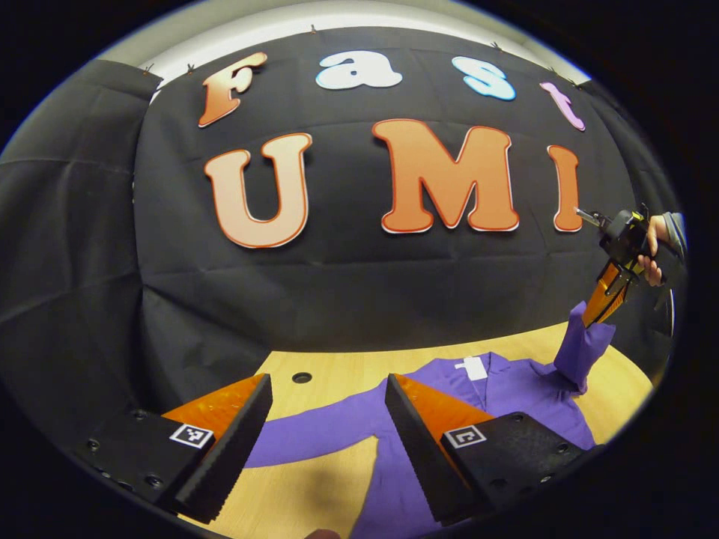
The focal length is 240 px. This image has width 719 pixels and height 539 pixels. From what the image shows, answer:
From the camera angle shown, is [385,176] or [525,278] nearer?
[385,176]

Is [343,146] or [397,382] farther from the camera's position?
[343,146]

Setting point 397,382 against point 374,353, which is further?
point 374,353

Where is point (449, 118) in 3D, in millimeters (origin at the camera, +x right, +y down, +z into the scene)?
(261, -457, 491)

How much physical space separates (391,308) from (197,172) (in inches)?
30.11

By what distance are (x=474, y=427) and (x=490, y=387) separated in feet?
1.866

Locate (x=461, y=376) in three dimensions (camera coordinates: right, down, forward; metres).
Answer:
(0.292, 0.325, 0.559)

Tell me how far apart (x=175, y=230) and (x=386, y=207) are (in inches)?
25.14

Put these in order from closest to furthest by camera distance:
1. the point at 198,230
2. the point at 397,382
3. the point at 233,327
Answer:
the point at 397,382
the point at 198,230
the point at 233,327

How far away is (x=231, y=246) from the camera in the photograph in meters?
0.634

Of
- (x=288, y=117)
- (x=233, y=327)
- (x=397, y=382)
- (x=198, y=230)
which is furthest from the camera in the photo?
(x=233, y=327)

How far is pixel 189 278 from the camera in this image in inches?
24.80

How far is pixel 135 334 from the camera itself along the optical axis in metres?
0.500

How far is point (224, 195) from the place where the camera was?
1.913 ft

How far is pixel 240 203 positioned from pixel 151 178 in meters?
0.384

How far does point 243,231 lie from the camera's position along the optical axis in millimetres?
613

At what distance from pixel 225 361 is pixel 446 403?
2.900ft

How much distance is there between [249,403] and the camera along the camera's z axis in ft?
0.310

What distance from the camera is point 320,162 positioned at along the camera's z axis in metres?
0.550

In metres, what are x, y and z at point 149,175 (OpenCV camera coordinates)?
(-0.688, -0.378, 0.513)

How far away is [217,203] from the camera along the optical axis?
1.937ft

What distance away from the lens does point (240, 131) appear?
0.526 metres

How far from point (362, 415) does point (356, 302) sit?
0.350m
